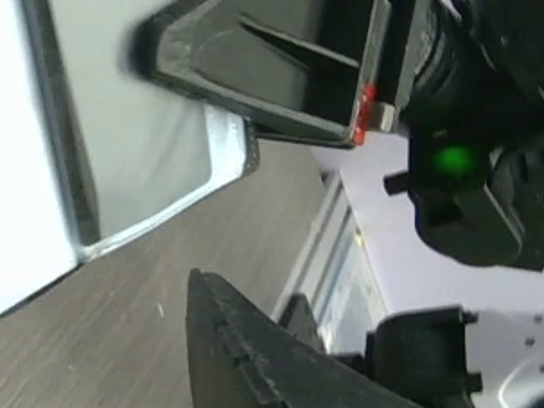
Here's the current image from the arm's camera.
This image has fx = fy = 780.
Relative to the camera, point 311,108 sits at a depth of 25.3 cm.
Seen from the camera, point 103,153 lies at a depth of 19.5 cm.
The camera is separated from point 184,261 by 51.4 cm.
